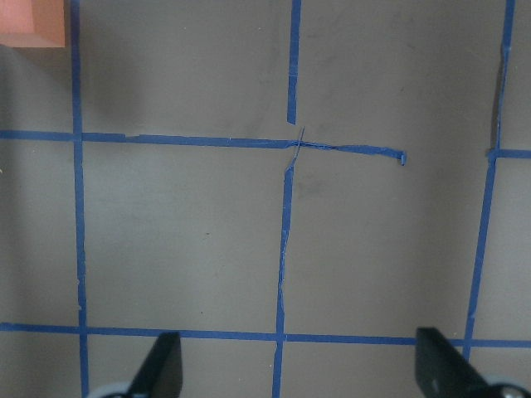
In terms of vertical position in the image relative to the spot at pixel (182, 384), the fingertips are further up.
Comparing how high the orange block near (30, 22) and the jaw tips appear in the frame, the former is higher.
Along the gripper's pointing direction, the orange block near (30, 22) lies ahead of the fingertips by 22.3 cm.
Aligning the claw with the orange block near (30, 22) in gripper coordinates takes 23.9 cm left and 20.4 cm up.
